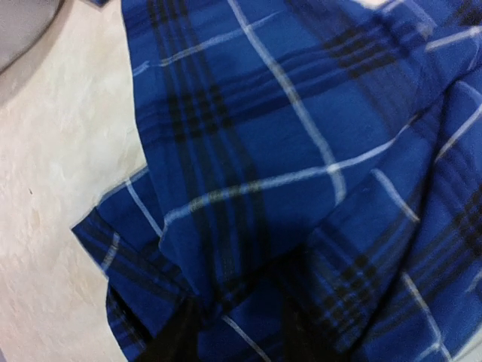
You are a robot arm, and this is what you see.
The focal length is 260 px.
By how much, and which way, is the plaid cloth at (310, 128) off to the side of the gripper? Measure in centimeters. Right 3.9 centimeters.
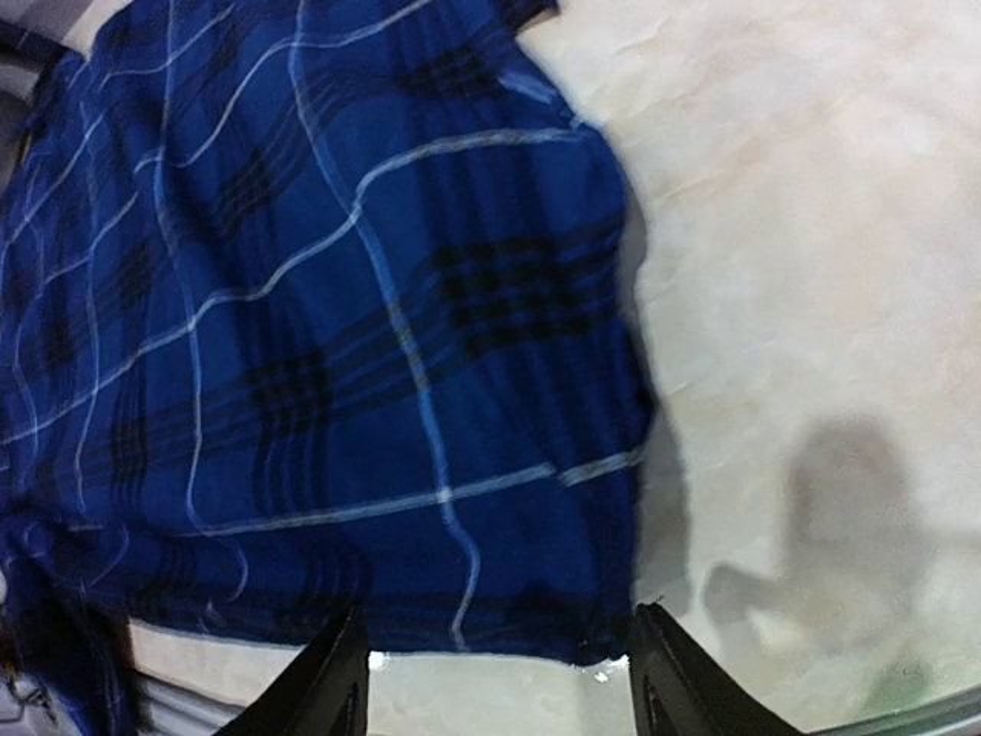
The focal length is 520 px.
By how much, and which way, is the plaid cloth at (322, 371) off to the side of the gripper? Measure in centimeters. Left 6.4 centimeters.
